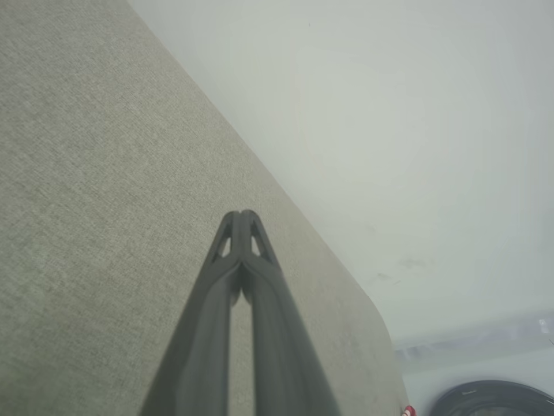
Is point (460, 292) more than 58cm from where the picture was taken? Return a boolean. true
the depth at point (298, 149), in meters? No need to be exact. 0.65m
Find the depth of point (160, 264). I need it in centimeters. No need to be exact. 19cm
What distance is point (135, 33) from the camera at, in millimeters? 305mm
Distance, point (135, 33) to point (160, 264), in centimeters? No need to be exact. 28cm
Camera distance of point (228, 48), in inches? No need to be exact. 20in
